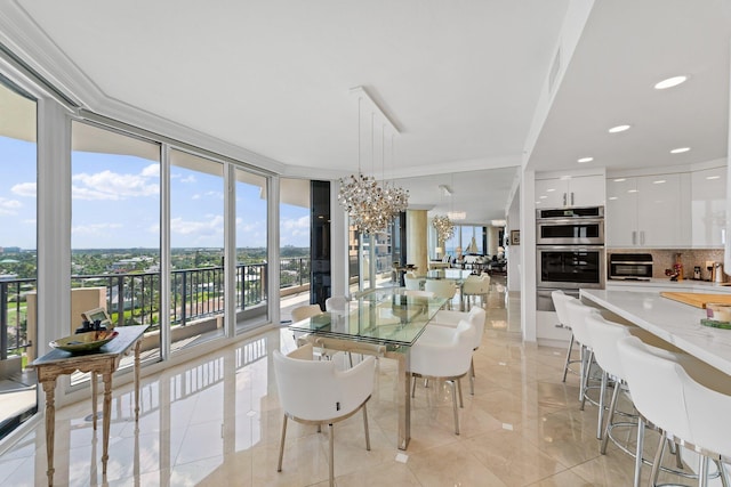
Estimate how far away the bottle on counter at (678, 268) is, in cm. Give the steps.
Opposite edges: (680, 252), (676, 281)
True span ≈ 38.5 cm
Span in pixels = √((680 − 676)² + (281 − 252)²) = 29 px
Focal length ≈ 300 px
Distance from the camera = focal length × true span ÷ span in pixels = 300 × 38.5 ÷ 29 = 398.3 cm
